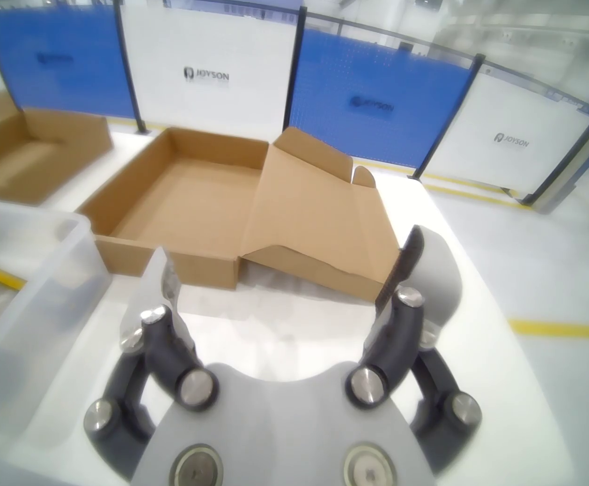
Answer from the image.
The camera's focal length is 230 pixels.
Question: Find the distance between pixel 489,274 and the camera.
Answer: 168 centimetres.

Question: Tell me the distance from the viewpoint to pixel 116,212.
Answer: 33 centimetres.

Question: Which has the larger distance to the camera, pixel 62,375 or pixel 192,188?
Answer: Pixel 192,188.

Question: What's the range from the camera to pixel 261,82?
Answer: 191 centimetres.

